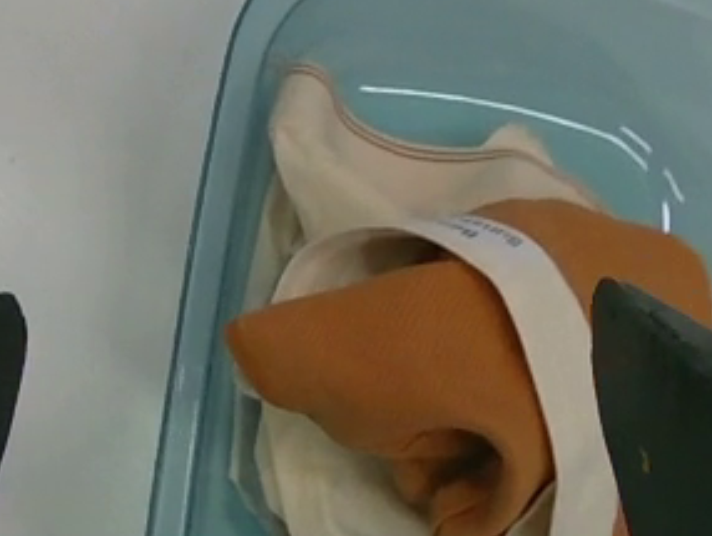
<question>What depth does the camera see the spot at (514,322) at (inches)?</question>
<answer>about 10.9 inches</answer>
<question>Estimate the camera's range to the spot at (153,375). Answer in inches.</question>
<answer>about 14.6 inches</answer>
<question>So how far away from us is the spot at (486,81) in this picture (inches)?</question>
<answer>about 16.1 inches</answer>
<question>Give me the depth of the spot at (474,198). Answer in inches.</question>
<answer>about 14.6 inches</answer>
